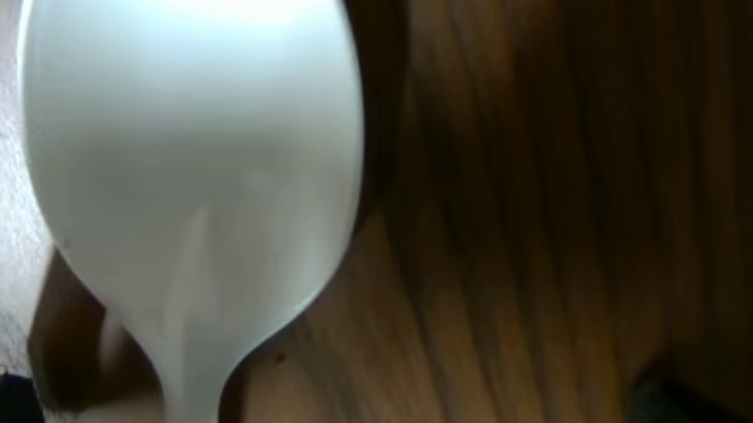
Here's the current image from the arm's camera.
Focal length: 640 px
[INFO] jaw alignment to the white spoon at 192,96: 0.015m to the left, 0.049m up
[INFO] depth reading for the white spoon: 0.074m
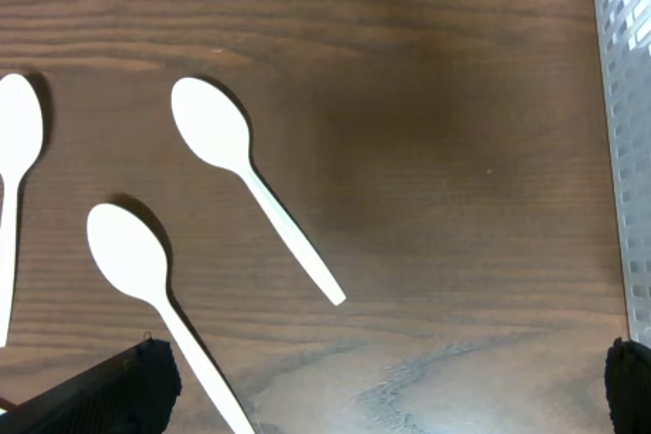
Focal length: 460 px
[INFO] depth reading for the white plastic utensil at 14,124: 0.295m
